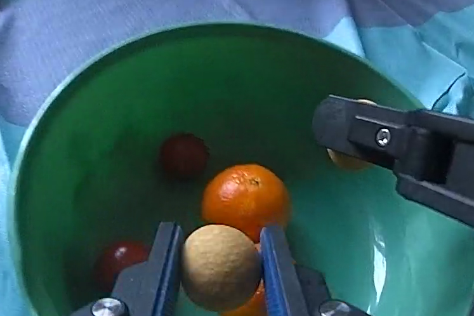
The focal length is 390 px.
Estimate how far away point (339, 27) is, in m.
0.360
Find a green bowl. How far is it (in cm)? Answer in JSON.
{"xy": [111, 98], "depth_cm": 19.7}
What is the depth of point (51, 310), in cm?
11.3
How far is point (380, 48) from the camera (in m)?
0.380
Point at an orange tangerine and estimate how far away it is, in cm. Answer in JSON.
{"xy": [245, 203], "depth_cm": 18.5}
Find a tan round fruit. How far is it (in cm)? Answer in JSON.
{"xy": [222, 266], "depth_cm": 10.6}
